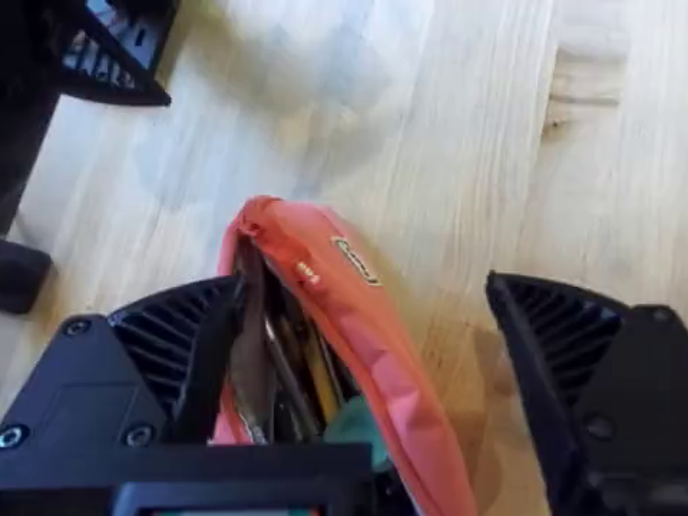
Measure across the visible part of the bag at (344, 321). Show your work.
Physical size: about 16.9 cm
Opposite edges: (245, 203), (463, 464)
Size in the image = sqrt((463 - 245)^2 + (464 - 203)^2) = 340 px
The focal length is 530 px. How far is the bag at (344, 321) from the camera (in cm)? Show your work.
Distance = focal length * physical size / size in the image = 530 * 16.9 / 340 = 26.3 cm
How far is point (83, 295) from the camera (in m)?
0.368
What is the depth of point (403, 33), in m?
0.382
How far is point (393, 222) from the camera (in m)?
0.350
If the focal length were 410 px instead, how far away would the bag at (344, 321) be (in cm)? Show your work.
Distance = focal length * physical size / size in the image = 410 * 16.9 / 340 = 20.4 cm
